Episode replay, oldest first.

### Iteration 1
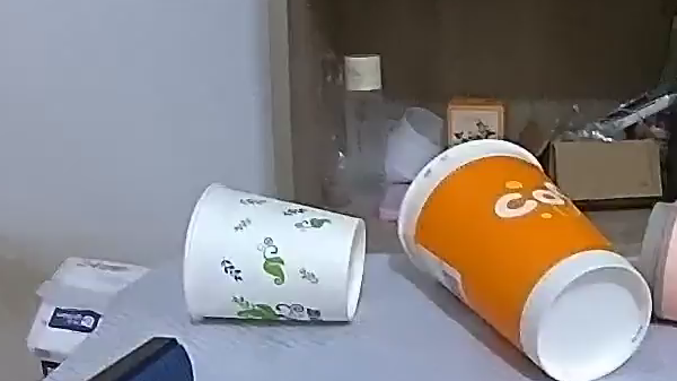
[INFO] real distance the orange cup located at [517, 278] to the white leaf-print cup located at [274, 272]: 11.7 cm

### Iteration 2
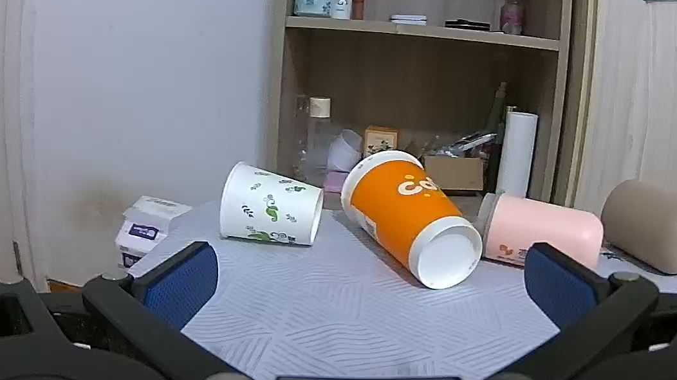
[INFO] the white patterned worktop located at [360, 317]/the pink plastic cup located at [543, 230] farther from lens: the pink plastic cup

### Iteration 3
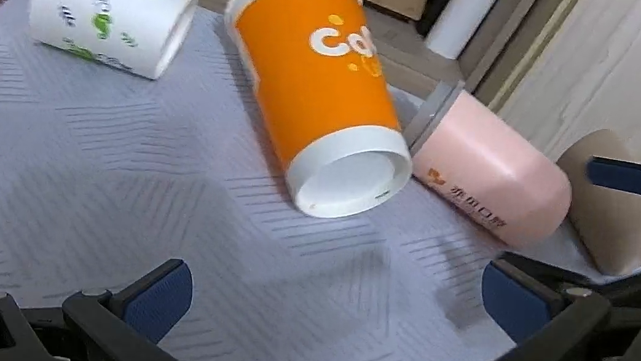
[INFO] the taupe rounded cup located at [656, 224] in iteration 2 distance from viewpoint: 40.1 cm
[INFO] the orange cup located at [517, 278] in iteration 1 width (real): 6.8 cm
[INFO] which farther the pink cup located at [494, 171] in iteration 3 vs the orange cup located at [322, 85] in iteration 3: the pink cup
